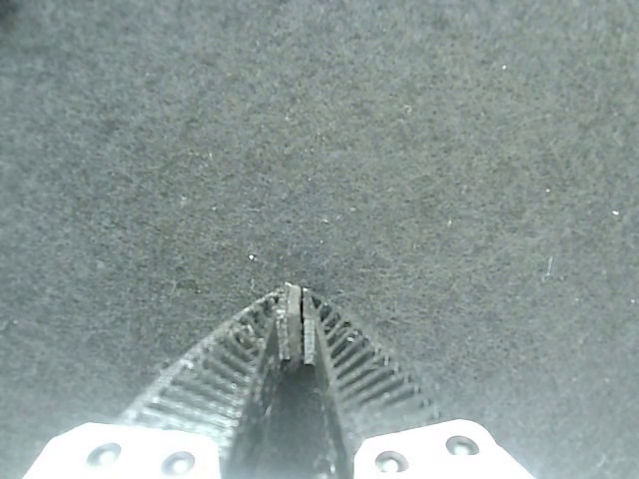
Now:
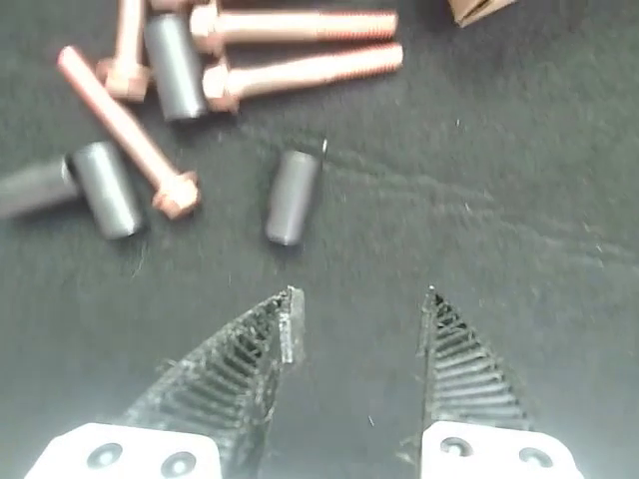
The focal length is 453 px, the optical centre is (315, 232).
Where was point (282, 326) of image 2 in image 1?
moved
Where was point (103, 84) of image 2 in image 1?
out of view
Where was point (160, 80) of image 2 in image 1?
out of view
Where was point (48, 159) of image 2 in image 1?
out of view
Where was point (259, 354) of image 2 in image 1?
on the gripper
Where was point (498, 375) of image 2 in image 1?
on the gripper
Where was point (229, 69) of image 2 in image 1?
out of view
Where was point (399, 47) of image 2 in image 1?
out of view
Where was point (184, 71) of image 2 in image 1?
out of view
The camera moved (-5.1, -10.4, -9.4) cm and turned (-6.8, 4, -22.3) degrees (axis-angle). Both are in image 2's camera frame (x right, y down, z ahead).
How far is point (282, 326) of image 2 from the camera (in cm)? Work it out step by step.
Match in image 1: it moved, so can't triangulate
Estimated depth ≈ 11.7 cm
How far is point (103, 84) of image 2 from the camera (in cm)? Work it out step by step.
Match in image 1: out of view, so can't triangulate
Estimated depth ≈ 18.2 cm
